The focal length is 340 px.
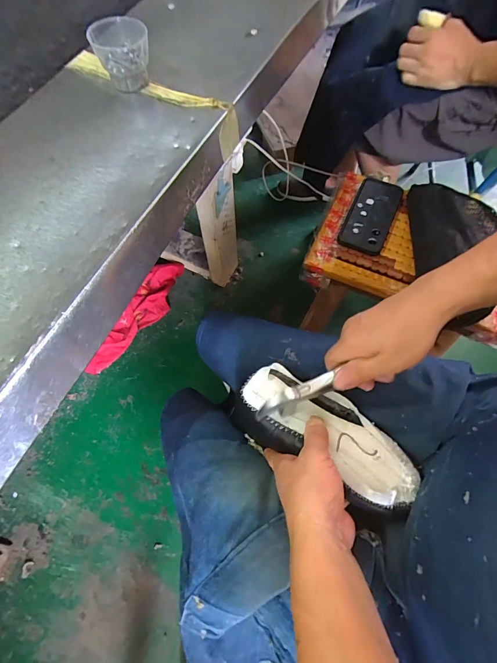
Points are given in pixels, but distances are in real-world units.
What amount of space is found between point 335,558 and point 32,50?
75.1 cm

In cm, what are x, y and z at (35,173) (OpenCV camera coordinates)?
(-22.5, -16.7, 35.7)

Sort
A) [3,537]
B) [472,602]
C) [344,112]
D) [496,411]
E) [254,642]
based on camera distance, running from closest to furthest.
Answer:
1. [472,602]
2. [496,411]
3. [254,642]
4. [344,112]
5. [3,537]

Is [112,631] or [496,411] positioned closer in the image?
[496,411]

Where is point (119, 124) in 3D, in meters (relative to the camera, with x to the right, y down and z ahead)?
(-0.146, -0.234, 0.382)

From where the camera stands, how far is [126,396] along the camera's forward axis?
97.3cm

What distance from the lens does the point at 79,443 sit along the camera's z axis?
0.932m

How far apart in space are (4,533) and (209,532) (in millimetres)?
789

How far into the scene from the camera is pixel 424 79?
0.670 m

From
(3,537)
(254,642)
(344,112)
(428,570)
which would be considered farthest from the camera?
(3,537)

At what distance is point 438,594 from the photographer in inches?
10.26

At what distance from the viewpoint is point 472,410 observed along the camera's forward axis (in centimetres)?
36.6

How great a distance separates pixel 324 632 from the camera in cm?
22.7

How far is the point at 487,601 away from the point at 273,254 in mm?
1052

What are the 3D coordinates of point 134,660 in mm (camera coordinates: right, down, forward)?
(-255, 734, 752)

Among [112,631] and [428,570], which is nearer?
[428,570]

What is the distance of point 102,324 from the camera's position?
12.75 inches

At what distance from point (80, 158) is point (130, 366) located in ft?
2.411

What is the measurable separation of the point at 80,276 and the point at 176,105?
0.791 feet

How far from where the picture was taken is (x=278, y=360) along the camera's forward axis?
0.422 metres

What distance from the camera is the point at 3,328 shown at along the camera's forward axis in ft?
0.975

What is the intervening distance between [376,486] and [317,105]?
0.776 metres

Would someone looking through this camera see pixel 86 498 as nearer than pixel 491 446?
No
